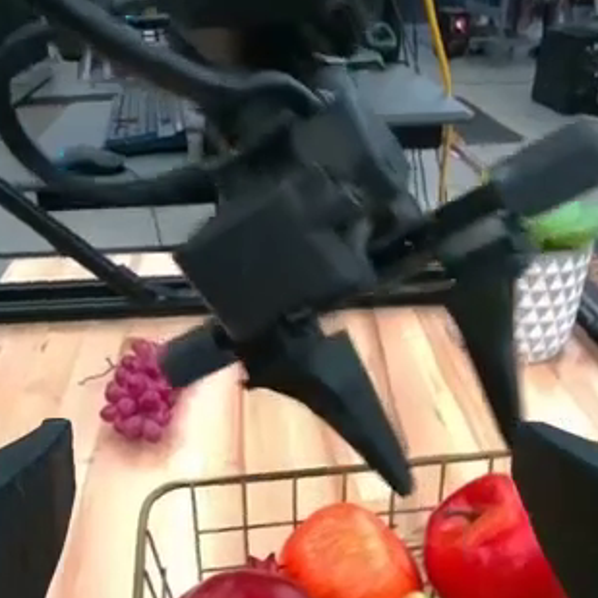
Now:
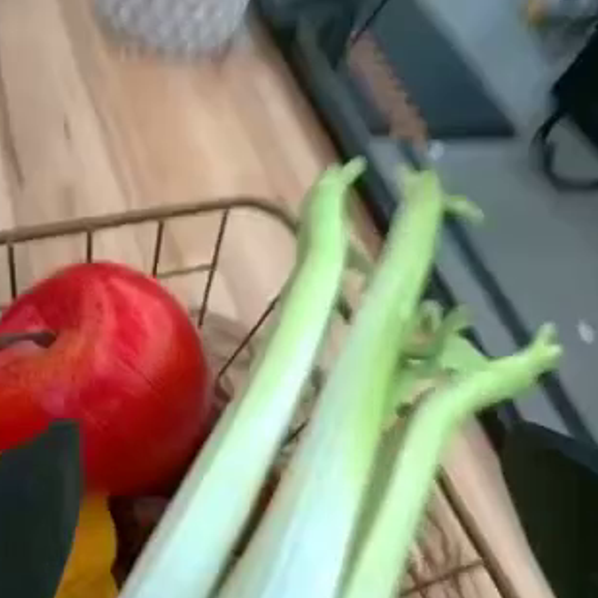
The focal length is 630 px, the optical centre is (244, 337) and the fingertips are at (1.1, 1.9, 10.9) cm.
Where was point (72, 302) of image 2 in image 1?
[488, 493]
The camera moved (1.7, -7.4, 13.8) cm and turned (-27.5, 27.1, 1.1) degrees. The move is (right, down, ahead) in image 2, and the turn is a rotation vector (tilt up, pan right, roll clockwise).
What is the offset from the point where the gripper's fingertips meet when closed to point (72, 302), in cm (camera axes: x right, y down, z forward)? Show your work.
Match in image 1: (488, 493)
Lens distortion: small
Without the rotation = (488, 493) rotated by (27.5, -27.1, -1.1) degrees = (173, 177)
Shift in y = 177 - 302 = -125 px
Pixels from centre = 177 - 337 = -160 px
Depth = (focal length * move down - pixels from centre * move ahead) / shift = (630 * (-7.4) - (-160) * 13.8) / (-125) = (-4662 - (-2208)) / (-125) = -2454 / (-125) = 19.6 cm
Right of the camera = (x - centre x) * depth / focal length = (72 - 244) * 19.6 / 630 = -5.4 cm
Down from the camera = (y - centre y) * depth / focal length = (302 - 337) * 19.6 / 630 = -1.1 cm
Offset = (right, down, depth) - fingertips = (-5.4, -1.1, 19.6) - (1.1, 1.9, 10.9) = (-6.5, -3.0, 8.7) cm
Would closing now pinch that exact spot? no
